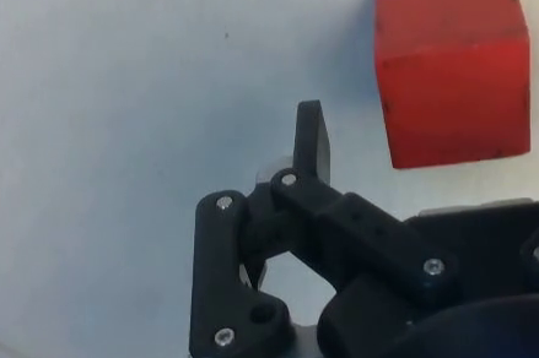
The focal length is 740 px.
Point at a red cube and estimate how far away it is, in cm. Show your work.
Position in the image: (451, 52)
Edges: (378, 80), (528, 59)
Size in pixels = sqrt((528 - 378)**2 + (80 - 59)**2) = 151 px
Physical size ~ 4.7 cm
Depth = focal length * physical size / size in pixels = 740 * 4.7 / 151 = 23.0 cm
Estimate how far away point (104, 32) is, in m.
0.295
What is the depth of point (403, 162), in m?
0.265
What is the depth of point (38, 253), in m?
0.382
